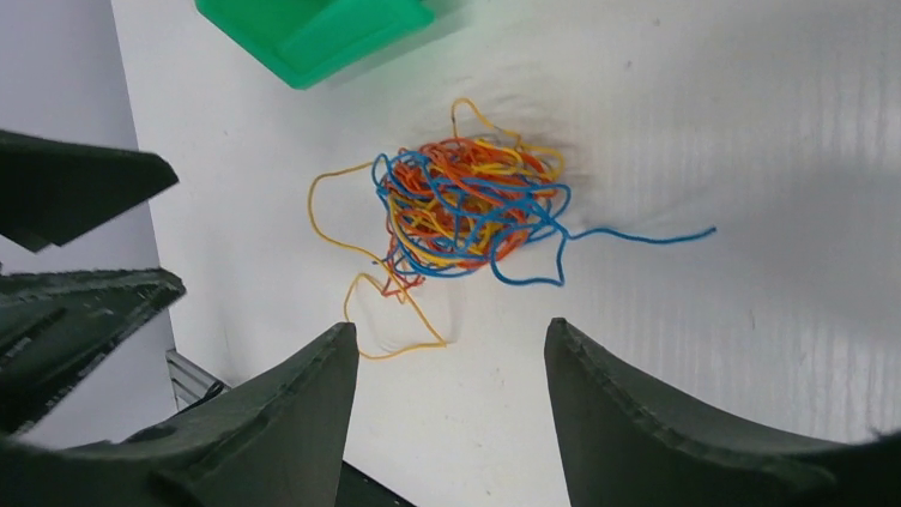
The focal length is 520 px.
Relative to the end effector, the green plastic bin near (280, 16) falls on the left.
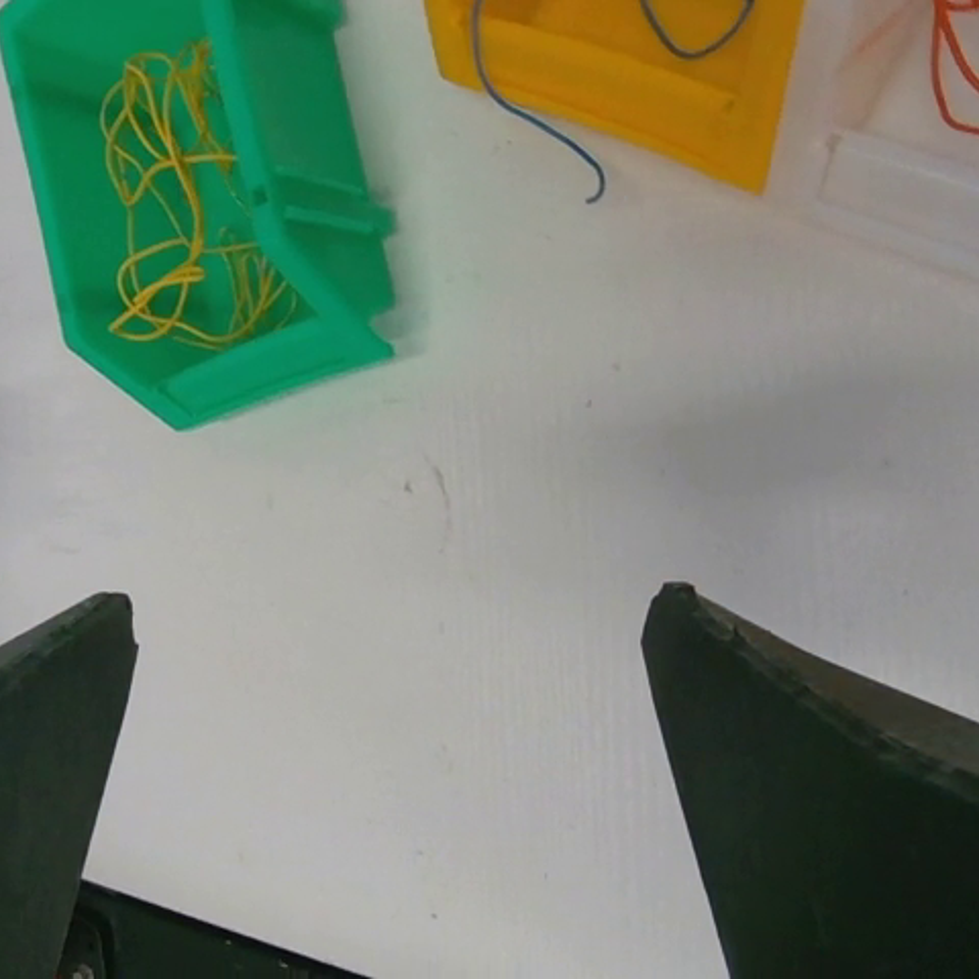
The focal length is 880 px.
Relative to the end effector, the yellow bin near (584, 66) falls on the right.
